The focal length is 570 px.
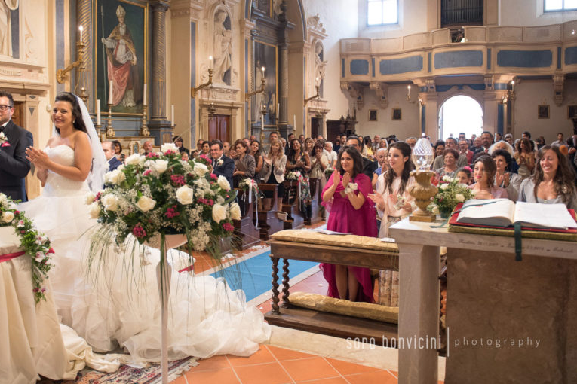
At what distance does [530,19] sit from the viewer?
67.6 feet

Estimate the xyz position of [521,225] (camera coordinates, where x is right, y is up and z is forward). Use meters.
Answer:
(1.10, -0.16, 2.77)

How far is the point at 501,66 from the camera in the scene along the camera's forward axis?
19.5 meters

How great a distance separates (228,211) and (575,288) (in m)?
1.86

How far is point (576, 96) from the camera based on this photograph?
20.6m

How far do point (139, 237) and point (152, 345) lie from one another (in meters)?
1.32

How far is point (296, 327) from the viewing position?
15.1 feet

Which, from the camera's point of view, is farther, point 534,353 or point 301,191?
point 301,191

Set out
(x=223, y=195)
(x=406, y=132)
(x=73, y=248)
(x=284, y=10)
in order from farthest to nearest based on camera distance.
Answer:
(x=406, y=132)
(x=284, y=10)
(x=73, y=248)
(x=223, y=195)

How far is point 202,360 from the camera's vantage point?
12.9ft

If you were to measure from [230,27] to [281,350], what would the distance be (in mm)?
10225

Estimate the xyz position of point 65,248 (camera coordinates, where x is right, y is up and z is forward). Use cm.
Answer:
(-156, -40, 393)

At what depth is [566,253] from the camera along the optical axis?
8.74 feet

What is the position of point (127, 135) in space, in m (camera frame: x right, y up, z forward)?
(-3.04, 1.06, 10.60)

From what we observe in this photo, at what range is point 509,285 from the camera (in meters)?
3.20

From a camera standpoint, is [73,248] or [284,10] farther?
[284,10]

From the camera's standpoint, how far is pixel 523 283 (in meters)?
3.17

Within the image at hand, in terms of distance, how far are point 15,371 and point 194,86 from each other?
922cm

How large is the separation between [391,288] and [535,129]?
1848 centimetres

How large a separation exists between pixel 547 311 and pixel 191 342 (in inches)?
89.5

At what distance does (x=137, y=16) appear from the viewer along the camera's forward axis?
10786 mm

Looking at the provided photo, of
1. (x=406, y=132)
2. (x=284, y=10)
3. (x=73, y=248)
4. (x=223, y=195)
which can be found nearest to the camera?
(x=223, y=195)

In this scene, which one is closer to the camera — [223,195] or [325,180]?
[223,195]
